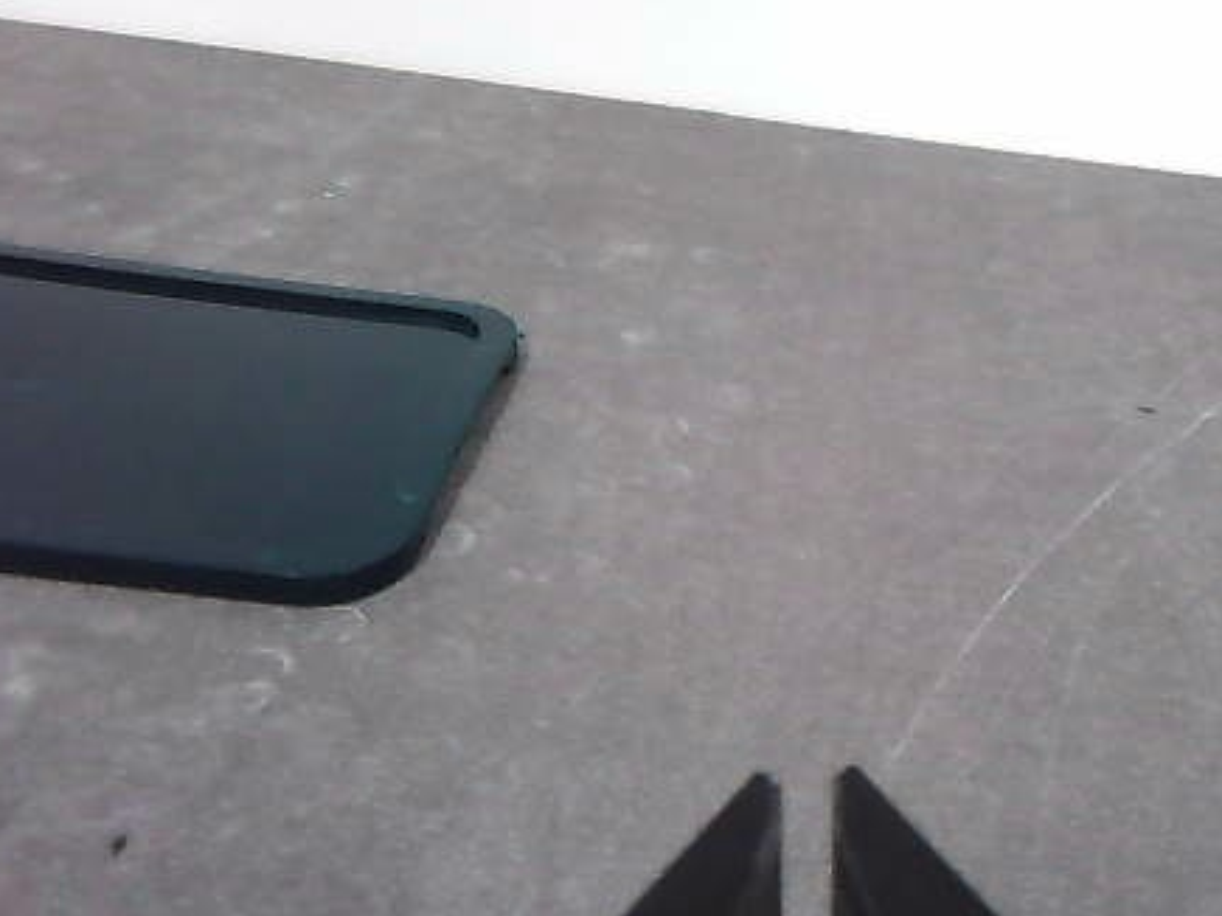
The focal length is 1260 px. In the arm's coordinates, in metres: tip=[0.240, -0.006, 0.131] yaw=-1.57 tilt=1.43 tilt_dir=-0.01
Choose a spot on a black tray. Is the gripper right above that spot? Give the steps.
Black tray: pixel (113, 422)
Going straight down, the gripper lands: below the picture
Gap right in the picture ≈ -0.190 m
Gap up in the picture ≈ 0.233 m
Picture right, in the arm's axes = (cos(yaw), sin(yaw)) = (cos(-1.57), sin(-1.57)) = (0.001, -1.000)
Picture up, in the arm's axes = (-sin(yaw), cos(yaw)) = (1.000, 0.001)
Move = gap right × picture right + gap up × picture up = -0.190 × (0.001, -1.000) + 0.233 × (1.000, 0.001) = (0.233, 0.190) m
New position = tip + move = (0.240, -0.006) + (0.233, 0.190) = (0.473, 0.184) m
Length of the move = √(0.233² + 0.190²) = 0.301 m
Lined up (within 0.02 m)? 0.301 ≥ 0.02, so no
